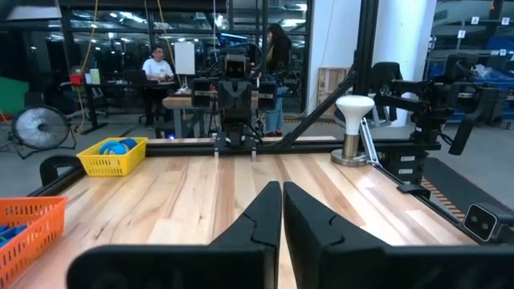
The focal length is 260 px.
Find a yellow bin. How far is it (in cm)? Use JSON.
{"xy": [102, 165], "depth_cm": 59.5}
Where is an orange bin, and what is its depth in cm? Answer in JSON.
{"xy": [20, 247], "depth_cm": 31.4}
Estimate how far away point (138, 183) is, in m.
0.576
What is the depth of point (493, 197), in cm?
214.8
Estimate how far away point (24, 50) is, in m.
4.214
